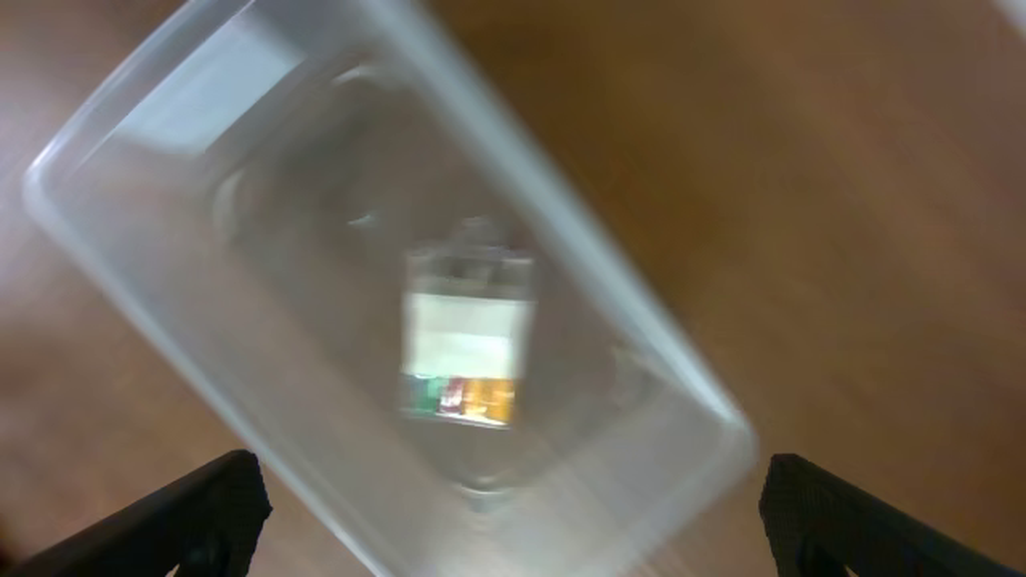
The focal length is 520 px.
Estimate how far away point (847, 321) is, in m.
0.34
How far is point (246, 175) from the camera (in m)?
0.33
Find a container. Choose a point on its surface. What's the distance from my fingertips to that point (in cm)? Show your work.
Where the fingertips would meet: pixel (507, 478), depth: about 9.5 cm
Container: pixel (297, 143), depth: about 32.7 cm
Ahead = object depth - fingertip depth = 32.7 - 9.5 = 23.2 cm
Right of the fingertips: about -13.3 cm
Down from the fingertips: about -12.6 cm
Total distance = sqrt(ahead^2 + right^2 + down^2) = sqrt(23.2^2 + (-13.3)^2 + (-12.6)^2) = 29.6 cm
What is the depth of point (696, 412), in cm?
34.8
